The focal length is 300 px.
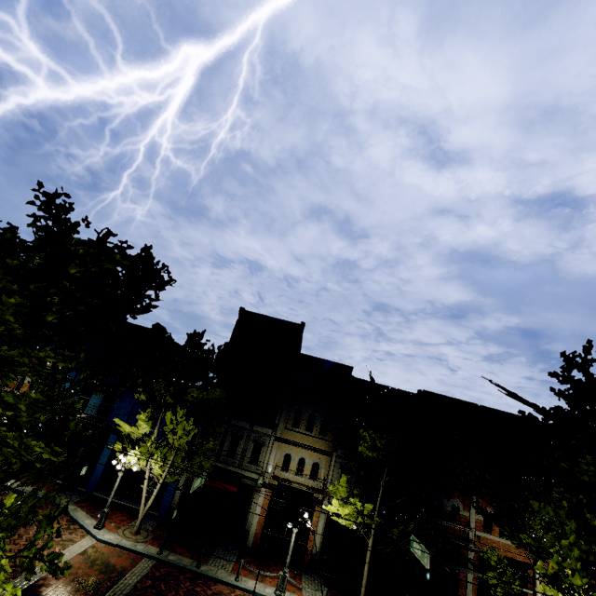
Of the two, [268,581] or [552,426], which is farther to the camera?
[268,581]

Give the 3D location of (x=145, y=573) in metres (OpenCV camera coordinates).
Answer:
(-6.78, 12.25, 13.27)

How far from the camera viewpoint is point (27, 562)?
11.6 ft

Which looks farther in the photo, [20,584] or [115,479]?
[115,479]

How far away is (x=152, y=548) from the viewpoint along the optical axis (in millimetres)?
14977

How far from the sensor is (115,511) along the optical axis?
17.7 m

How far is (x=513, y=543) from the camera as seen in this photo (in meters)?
15.4

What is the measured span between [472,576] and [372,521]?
932cm

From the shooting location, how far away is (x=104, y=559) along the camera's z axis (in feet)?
44.0

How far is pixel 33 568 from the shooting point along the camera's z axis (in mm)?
3502

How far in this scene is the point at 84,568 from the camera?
1248cm

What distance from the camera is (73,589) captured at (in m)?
11.2

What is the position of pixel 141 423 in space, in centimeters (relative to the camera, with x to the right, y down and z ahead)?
(-827, 660, 1570)

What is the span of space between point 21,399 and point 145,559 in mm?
16518

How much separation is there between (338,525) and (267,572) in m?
5.07

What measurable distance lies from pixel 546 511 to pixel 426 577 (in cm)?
1833

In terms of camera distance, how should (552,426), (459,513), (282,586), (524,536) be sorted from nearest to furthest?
(524,536) → (552,426) → (282,586) → (459,513)

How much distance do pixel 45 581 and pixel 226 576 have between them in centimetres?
743

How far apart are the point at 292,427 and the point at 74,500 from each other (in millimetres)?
13575

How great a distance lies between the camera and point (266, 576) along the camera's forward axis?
1545 cm

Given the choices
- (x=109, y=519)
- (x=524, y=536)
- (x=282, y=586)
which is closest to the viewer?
(x=524, y=536)

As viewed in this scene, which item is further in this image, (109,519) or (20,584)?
(109,519)

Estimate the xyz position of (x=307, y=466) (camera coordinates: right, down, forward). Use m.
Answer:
(0.66, 11.35, 20.12)
